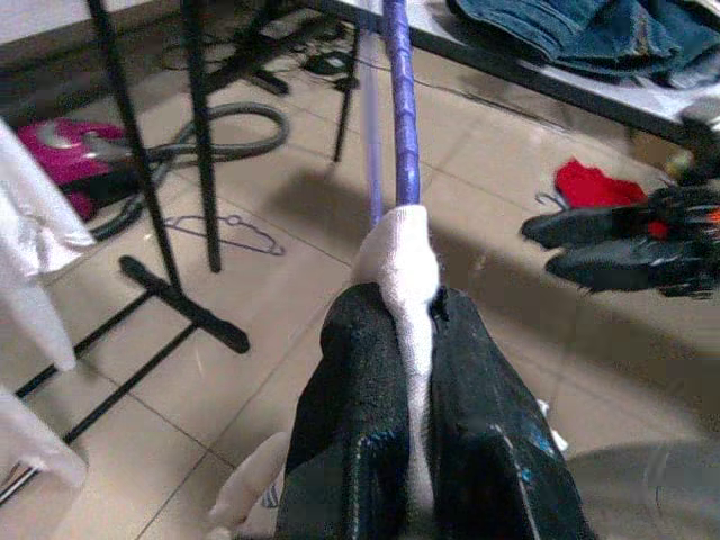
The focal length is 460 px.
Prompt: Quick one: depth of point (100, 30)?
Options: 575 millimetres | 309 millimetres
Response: 575 millimetres

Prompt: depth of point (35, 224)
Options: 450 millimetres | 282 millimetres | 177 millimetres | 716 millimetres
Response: 450 millimetres

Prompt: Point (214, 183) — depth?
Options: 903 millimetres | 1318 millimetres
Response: 903 millimetres

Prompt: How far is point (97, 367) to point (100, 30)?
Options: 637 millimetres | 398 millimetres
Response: 637 millimetres

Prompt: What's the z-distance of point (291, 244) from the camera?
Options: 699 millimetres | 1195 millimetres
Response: 1195 millimetres

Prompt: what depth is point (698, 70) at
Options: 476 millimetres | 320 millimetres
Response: 476 millimetres

